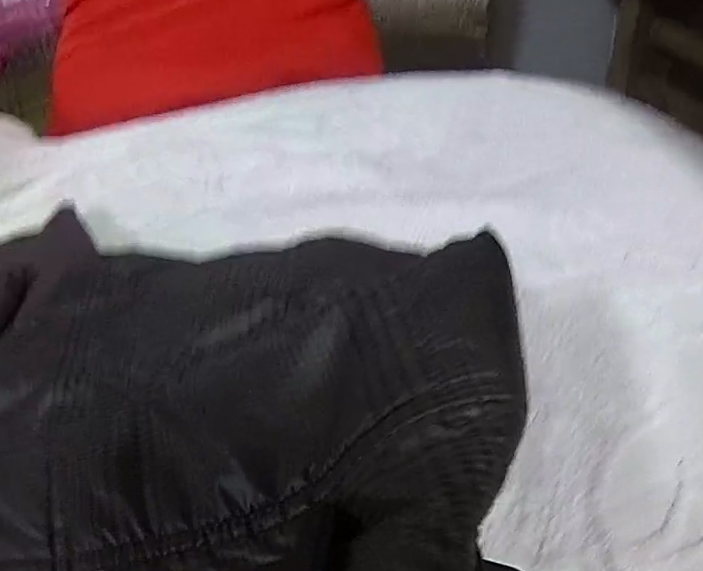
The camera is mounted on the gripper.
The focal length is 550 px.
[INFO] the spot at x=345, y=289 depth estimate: 19.7 centimetres.
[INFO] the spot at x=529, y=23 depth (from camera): 74.5 centimetres.
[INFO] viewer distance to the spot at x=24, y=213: 37.8 centimetres.
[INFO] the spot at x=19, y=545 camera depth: 13.3 centimetres.
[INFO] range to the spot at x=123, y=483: 14.5 centimetres.
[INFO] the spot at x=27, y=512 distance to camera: 14.2 centimetres.
